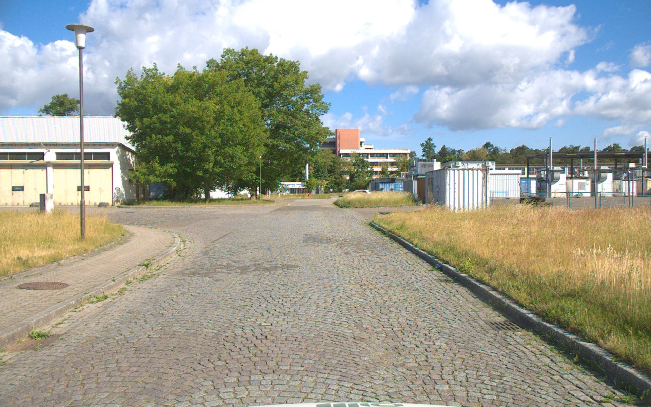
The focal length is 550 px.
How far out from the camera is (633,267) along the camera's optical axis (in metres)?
6.67

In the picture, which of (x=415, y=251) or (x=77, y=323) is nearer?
(x=77, y=323)

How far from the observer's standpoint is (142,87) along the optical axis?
50.2 m

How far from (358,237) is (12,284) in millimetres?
11358

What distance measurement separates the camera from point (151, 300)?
26.4 ft

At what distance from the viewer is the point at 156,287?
9093mm

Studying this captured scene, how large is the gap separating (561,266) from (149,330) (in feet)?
18.8

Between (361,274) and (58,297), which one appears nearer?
(58,297)

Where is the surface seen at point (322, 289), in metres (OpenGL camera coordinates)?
(-0.13, -1.32, -8.48)

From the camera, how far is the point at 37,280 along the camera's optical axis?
917 cm

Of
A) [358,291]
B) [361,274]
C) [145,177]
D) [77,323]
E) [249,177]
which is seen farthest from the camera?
[249,177]

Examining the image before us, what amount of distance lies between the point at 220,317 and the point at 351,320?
5.25 feet

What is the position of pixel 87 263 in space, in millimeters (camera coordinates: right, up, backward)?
(-5072, -1247, -11406)

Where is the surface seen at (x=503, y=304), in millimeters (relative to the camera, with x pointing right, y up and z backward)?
(2403, -1380, -7606)

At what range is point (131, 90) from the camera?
52038mm

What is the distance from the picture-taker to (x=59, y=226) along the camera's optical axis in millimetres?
16449

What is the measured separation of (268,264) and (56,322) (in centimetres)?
468

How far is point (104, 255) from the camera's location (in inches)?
495

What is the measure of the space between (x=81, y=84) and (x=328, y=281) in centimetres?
875

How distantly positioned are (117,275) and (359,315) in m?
5.19

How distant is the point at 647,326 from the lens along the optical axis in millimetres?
5373

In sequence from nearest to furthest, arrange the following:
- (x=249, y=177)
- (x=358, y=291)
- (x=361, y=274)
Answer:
(x=358, y=291), (x=361, y=274), (x=249, y=177)

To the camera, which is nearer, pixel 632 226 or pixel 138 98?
pixel 632 226
